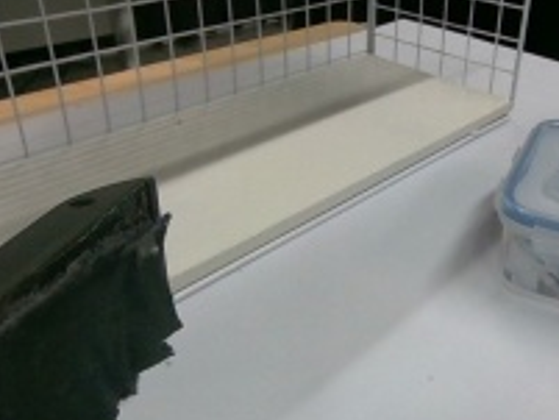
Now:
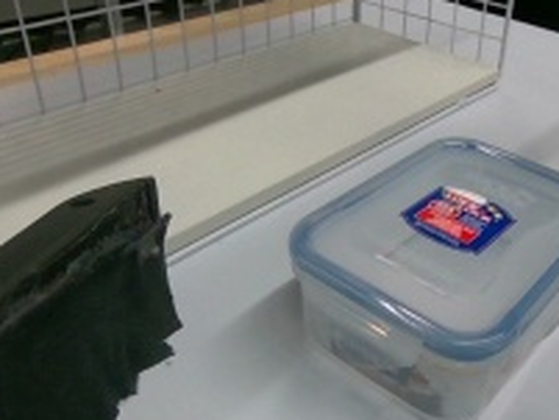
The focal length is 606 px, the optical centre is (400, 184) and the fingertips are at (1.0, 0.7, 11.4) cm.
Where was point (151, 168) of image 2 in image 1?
[173, 198]
